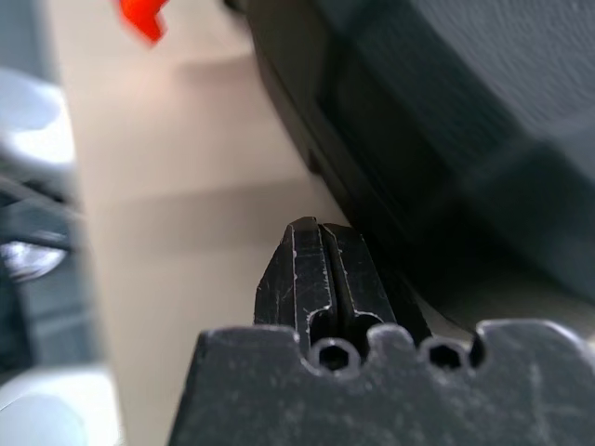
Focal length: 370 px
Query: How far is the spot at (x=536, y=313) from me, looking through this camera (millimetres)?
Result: 65mm
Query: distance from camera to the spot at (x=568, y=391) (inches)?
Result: 1.7in
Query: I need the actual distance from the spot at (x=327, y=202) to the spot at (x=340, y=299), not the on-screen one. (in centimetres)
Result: 4.6cm
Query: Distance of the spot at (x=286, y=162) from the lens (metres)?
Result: 0.110m
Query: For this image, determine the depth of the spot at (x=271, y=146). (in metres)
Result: 0.113m
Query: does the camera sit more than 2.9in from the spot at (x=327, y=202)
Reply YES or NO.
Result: YES
